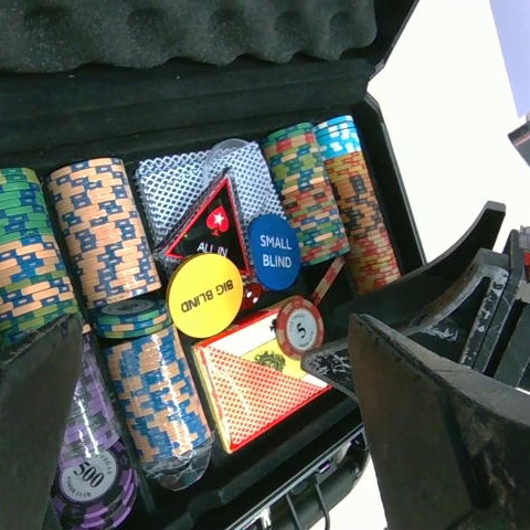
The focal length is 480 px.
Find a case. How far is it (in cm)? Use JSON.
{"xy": [39, 118], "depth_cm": 20.2}
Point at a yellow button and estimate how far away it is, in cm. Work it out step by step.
Location: (204, 287)
Endpoints: (204, 253), (204, 337)
Size in pixels = 337 - 253 = 84 px
True size: about 4.7 cm
Depth = focal length * true size / size in pixels = 480 * 4.7 / 84 = 26.9 cm
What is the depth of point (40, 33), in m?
0.198
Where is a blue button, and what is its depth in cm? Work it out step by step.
Location: (273, 240)
Endpoints: (266, 214), (285, 289)
Size in pixels = sqrt((285 - 266)^2 + (289 - 214)^2) = 77 px
True size: about 4.9 cm
Depth = focal length * true size / size in pixels = 480 * 4.9 / 77 = 30.5 cm
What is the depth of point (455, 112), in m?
0.531
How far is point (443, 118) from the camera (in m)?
0.514
